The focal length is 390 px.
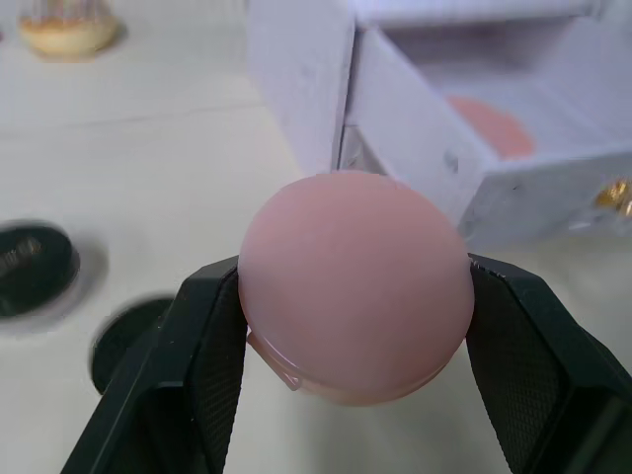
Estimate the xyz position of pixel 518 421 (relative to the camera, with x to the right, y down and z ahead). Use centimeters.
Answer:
(3.6, 3.3, 6.8)

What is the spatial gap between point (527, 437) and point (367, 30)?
0.19m

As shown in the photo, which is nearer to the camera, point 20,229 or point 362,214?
point 362,214

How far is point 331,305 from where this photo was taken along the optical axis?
0.273 ft

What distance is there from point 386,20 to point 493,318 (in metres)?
0.19

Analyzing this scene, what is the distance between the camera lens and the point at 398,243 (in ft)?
0.30

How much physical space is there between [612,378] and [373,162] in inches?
7.79

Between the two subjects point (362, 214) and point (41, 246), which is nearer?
point (362, 214)

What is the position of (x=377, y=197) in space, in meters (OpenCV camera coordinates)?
(0.015, -0.010, 0.098)

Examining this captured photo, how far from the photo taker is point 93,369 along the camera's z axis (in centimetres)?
16.9

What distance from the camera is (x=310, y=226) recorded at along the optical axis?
9.2cm

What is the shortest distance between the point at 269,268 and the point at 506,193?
112 millimetres

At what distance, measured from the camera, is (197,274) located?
80 mm

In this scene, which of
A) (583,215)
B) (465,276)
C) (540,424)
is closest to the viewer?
(540,424)

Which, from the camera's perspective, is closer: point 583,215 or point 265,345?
point 265,345

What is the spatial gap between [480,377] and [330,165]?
18.9 centimetres

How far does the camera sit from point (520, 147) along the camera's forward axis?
0.18 m

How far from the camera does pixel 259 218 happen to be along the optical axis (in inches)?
3.65

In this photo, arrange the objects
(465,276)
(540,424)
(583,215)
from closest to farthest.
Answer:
(540,424) < (465,276) < (583,215)

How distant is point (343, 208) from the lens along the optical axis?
0.312 feet

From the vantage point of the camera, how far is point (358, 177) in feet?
0.33

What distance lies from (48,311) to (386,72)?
0.21 metres

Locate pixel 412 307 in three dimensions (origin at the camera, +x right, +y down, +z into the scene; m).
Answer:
(0.020, 0.015, 0.082)
